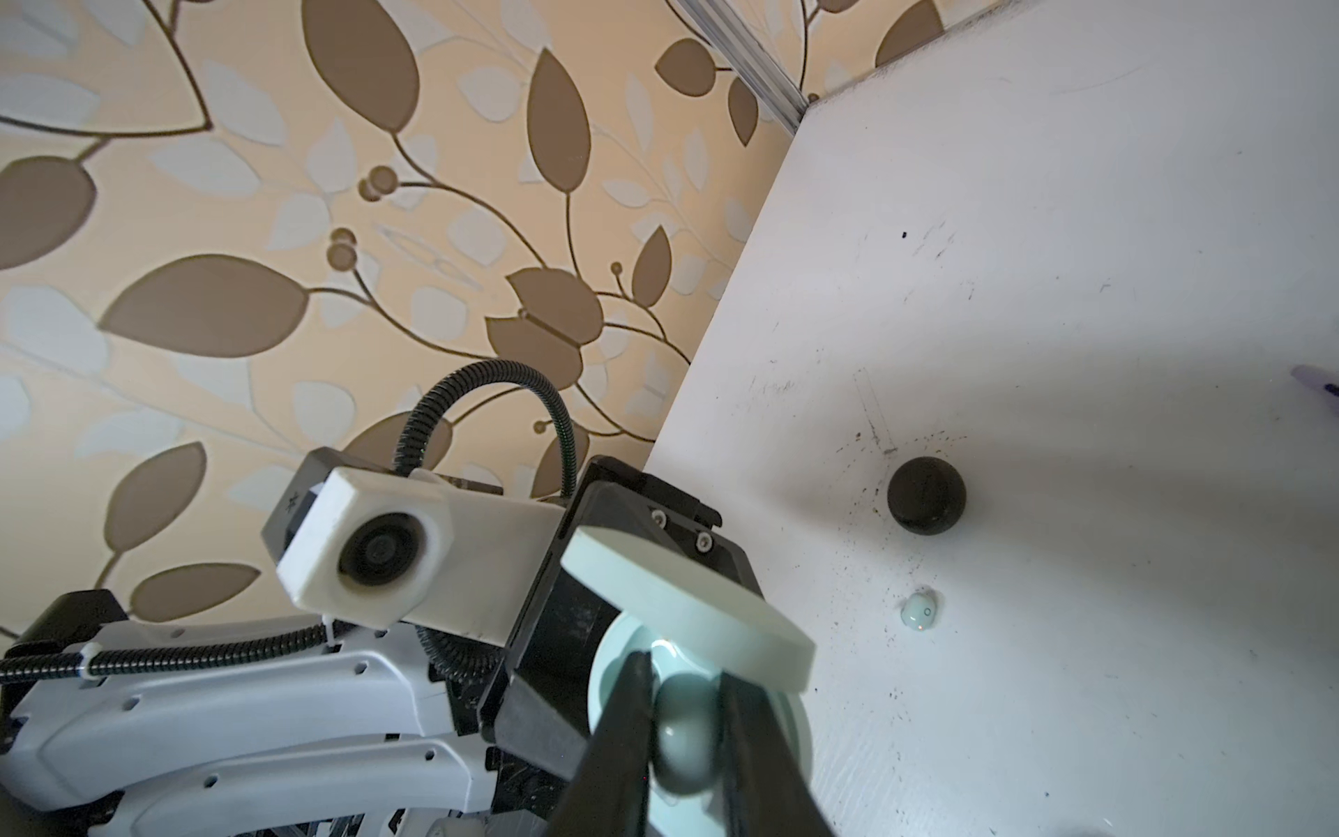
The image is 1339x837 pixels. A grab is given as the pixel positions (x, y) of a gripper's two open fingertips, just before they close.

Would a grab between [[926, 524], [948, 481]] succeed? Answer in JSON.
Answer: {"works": false, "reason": "too_narrow"}

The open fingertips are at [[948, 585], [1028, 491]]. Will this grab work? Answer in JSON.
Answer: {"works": false, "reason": "misses"}

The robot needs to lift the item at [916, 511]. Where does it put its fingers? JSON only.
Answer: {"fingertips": [[899, 543], [964, 454]]}

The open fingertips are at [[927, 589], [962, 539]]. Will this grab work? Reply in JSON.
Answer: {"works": false, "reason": "misses"}

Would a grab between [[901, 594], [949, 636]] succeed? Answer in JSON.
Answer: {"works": true}

